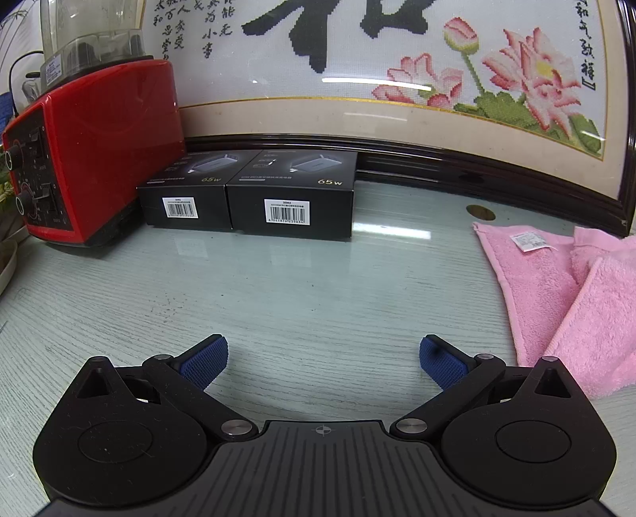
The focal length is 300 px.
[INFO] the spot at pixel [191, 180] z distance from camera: 23.0 centimetres
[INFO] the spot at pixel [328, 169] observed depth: 23.7 centimetres
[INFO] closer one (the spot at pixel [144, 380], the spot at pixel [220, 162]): The spot at pixel [144, 380]
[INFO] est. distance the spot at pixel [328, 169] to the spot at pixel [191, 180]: 11.8 centimetres
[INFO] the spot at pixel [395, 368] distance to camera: 14.8 centimetres
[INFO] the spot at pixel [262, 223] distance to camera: 23.4 centimetres
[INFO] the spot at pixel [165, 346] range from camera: 15.4 centimetres
